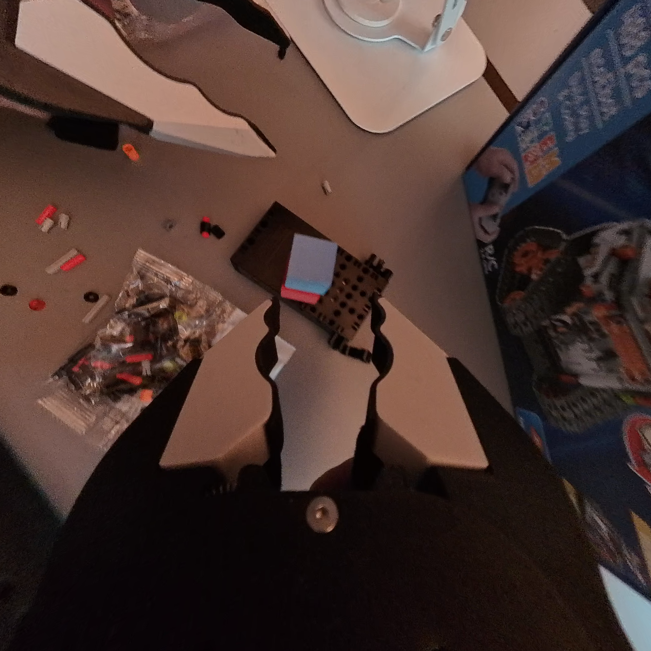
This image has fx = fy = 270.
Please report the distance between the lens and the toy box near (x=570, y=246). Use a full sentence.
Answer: In camera coordinates, the toy box near (x=570, y=246) has a depth of 16.7 centimetres.
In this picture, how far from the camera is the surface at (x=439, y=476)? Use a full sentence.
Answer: The distance from the camera to the surface at (x=439, y=476) is 6.1 centimetres.
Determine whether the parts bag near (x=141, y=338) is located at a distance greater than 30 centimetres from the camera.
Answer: no
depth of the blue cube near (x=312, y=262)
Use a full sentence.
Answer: Relative to the camera, the blue cube near (x=312, y=262) sits at a depth of 15.2 centimetres.
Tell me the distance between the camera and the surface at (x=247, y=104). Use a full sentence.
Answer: The distance between the camera and the surface at (x=247, y=104) comes out to 23.2 centimetres.
